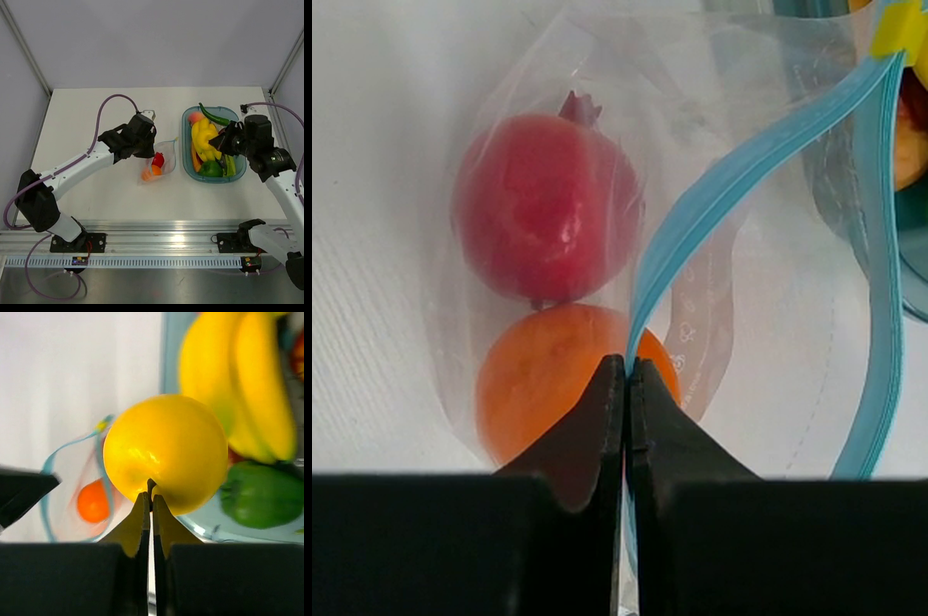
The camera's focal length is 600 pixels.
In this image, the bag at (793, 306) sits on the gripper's right.
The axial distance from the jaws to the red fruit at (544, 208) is 8.1 cm.
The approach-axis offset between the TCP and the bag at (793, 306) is 13.1 cm.
